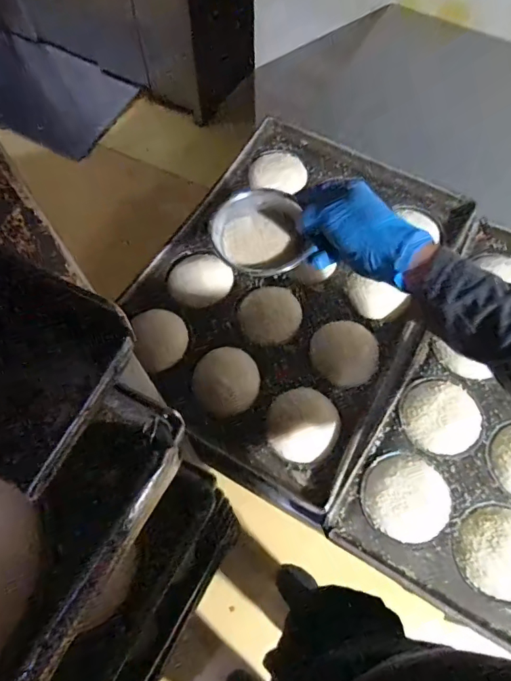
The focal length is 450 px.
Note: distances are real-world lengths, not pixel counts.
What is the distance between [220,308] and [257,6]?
97.1cm

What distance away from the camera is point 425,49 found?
3.542 feet

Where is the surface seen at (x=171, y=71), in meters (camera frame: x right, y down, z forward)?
(-0.344, -1.099, 1.835)

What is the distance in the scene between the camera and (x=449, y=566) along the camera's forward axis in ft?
1.682

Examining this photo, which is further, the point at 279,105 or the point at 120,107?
the point at 120,107

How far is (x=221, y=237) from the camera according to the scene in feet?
1.669

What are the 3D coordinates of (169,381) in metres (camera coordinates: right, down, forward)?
(-0.113, 0.054, 0.590)

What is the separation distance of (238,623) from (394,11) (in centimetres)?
155.2

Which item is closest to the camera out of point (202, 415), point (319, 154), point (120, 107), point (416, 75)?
point (202, 415)

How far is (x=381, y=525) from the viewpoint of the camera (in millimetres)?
525

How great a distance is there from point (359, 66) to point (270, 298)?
34.17 inches

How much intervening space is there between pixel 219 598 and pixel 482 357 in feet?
3.593

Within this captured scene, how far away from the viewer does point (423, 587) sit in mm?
499

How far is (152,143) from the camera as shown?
2.059 m

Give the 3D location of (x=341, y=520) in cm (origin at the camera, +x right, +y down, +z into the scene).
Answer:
(10.1, 21.2, 53.1)

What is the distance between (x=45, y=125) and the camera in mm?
2036

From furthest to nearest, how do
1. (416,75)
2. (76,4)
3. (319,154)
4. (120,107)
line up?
(120,107) → (76,4) → (416,75) → (319,154)

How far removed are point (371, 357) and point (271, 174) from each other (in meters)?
0.331

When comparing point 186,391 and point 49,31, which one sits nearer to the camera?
point 186,391

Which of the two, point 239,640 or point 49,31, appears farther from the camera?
point 49,31

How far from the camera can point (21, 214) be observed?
5.80 inches

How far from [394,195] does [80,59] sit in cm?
174.4

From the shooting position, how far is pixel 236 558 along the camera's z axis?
123.2 centimetres
